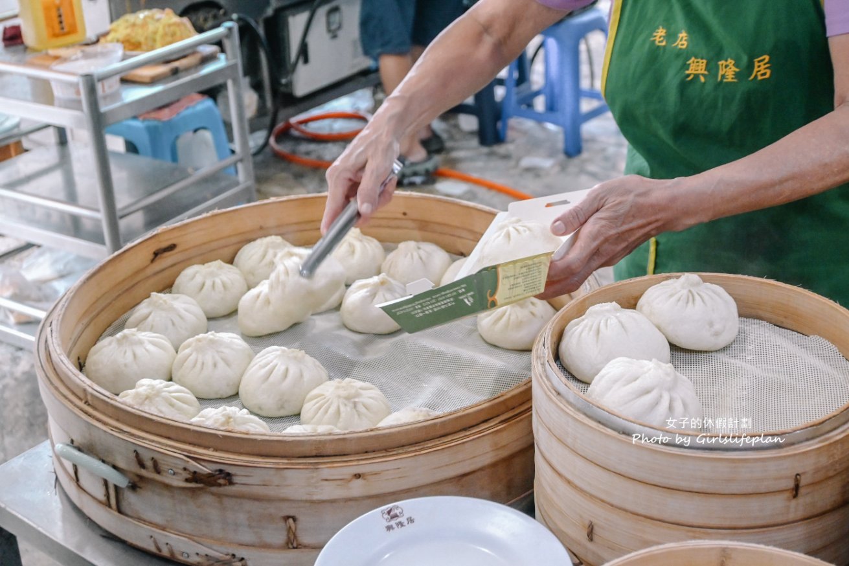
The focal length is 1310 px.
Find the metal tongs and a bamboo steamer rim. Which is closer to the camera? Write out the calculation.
Metal tongs: at (340, 229), depth ~ 151.8 cm
Bamboo steamer rim: at (252, 441), depth ~ 129.1 cm
Depths: 129.1 < 151.8
Closer to the camera: bamboo steamer rim
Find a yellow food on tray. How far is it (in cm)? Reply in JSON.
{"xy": [149, 30], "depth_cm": 254.7}
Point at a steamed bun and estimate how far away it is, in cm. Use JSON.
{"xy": [646, 392], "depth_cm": 120.9}
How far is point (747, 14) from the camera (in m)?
1.467
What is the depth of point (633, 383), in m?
1.215
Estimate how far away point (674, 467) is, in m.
1.131
